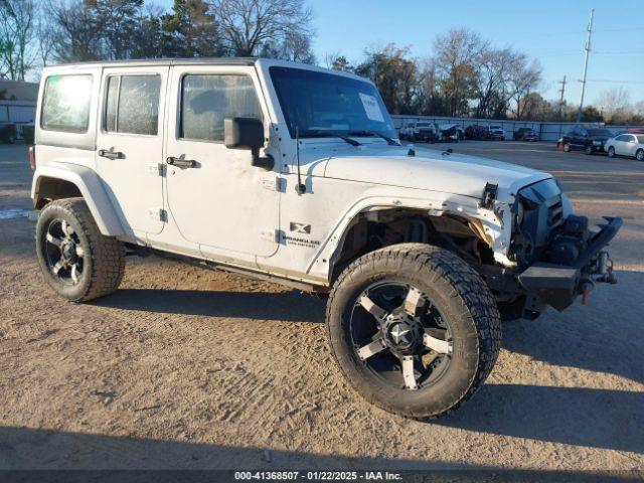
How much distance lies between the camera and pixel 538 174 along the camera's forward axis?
3729mm

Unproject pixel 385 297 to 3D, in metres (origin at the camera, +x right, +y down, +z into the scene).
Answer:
(0.40, 0.35, 3.37)

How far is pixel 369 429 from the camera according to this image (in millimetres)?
3094

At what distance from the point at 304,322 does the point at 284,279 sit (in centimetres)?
82

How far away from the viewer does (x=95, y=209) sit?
4.55 meters

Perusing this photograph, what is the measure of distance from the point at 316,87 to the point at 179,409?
2.50 metres

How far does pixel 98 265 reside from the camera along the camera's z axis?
15.3 ft

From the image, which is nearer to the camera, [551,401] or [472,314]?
[472,314]

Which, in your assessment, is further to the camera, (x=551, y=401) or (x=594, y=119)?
(x=594, y=119)

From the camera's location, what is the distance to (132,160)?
4395mm

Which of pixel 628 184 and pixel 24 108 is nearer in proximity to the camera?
pixel 628 184

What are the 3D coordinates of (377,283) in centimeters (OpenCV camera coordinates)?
(34, 25, 324)

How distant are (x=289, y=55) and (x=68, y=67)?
49900 millimetres

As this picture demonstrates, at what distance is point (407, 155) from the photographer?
3.69 m

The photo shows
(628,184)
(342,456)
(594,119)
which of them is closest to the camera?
(342,456)

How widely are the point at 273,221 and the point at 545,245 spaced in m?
1.82

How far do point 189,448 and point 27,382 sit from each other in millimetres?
1354

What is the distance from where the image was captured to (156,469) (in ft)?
8.89

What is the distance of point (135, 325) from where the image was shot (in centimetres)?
444

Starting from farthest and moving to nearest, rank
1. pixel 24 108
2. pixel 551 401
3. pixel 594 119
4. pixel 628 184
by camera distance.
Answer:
pixel 594 119, pixel 24 108, pixel 628 184, pixel 551 401

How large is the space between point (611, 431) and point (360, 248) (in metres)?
1.89

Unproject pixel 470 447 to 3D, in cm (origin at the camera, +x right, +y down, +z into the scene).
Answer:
(82, 113, 296)

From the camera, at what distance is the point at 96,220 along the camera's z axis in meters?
4.61
